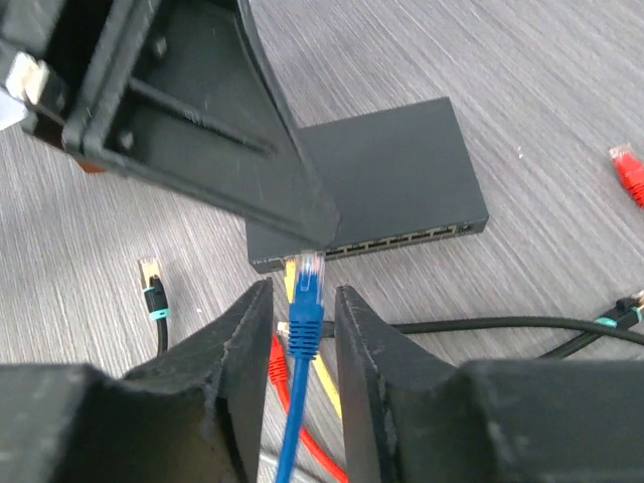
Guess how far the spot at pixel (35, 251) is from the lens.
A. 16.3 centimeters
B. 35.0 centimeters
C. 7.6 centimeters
B.
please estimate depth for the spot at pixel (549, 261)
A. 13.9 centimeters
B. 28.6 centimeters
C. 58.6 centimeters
B.
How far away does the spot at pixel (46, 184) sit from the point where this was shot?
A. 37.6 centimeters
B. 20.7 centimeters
A.
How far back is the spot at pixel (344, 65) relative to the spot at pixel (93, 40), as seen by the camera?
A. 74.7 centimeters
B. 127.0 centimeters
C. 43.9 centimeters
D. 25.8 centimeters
D.
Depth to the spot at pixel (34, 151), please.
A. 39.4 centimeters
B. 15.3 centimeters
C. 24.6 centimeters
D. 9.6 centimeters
A.
